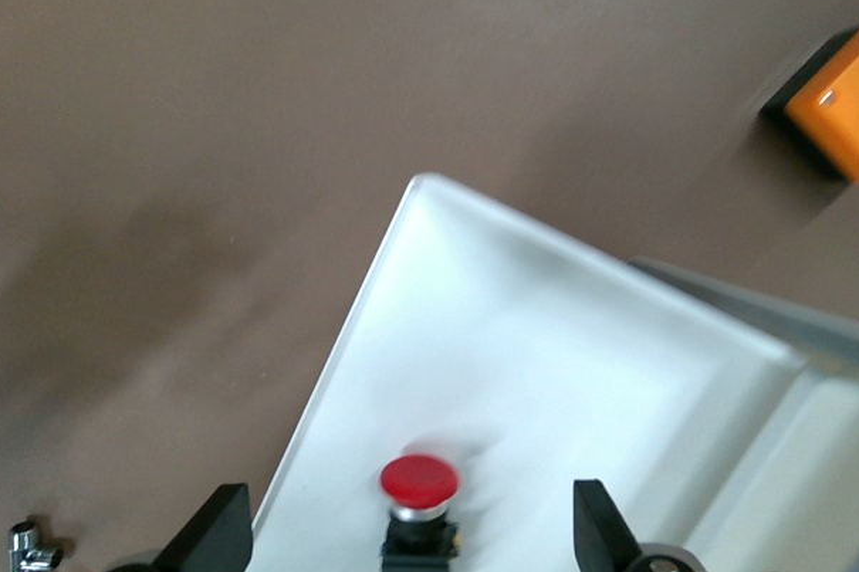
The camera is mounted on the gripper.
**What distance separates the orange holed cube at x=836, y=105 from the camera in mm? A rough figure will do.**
331 millimeters.

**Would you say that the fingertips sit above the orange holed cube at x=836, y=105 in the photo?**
No.

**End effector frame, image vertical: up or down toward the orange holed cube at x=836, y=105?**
Up.

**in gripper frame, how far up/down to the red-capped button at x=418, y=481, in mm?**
44 millimeters down.

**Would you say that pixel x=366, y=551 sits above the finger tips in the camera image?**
No.

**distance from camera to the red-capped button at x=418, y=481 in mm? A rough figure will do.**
267 millimeters.

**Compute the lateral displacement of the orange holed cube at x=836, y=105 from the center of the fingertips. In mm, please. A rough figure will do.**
249 millimeters to the right.

